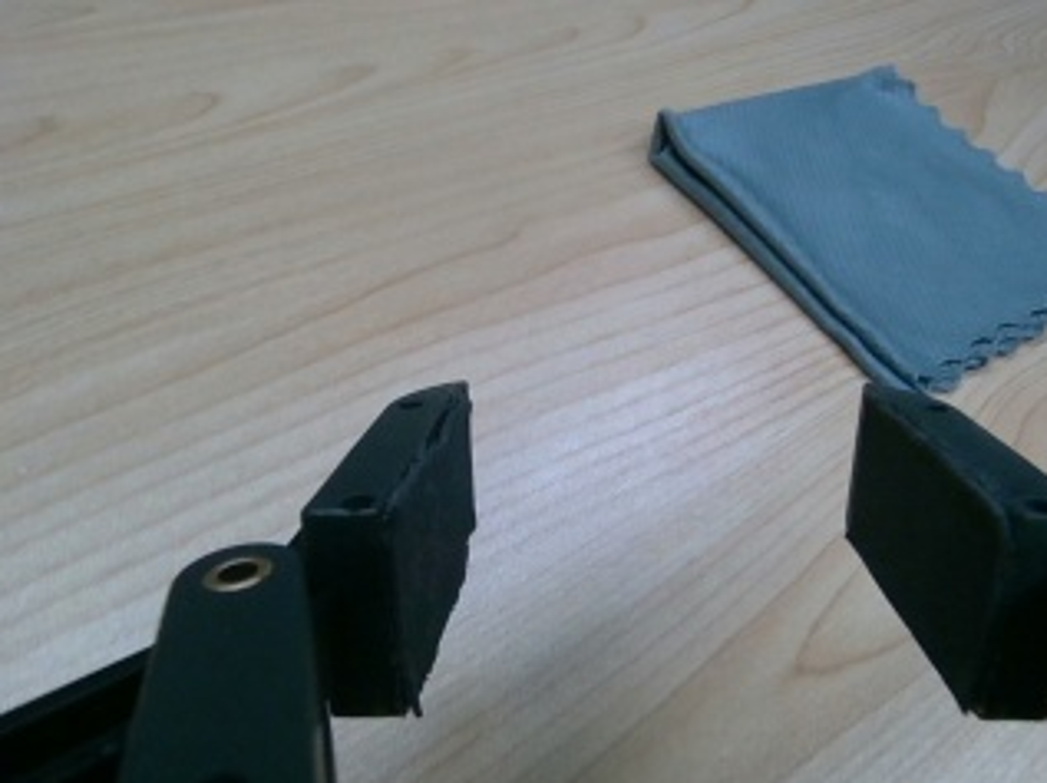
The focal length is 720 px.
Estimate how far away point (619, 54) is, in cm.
27.0
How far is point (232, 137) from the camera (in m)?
0.204
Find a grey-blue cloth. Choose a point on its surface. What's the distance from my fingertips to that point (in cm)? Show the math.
Where the fingertips would meet: at (659, 438), depth ≈ 11.2 cm
Grey-blue cloth: at (933, 259), depth ≈ 21.7 cm
Ahead = object depth − fingertip depth = 21.7 − 11.2 = 10.5 cm
Right of the fingertips ≈ 9.3 cm
Down from the fingertips ≈ -4.8 cm
Total distance = √(ahead² + right² + down²) = √(10.5² + 9.3² + (-4.8)²) = 14.8 cm
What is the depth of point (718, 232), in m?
0.211
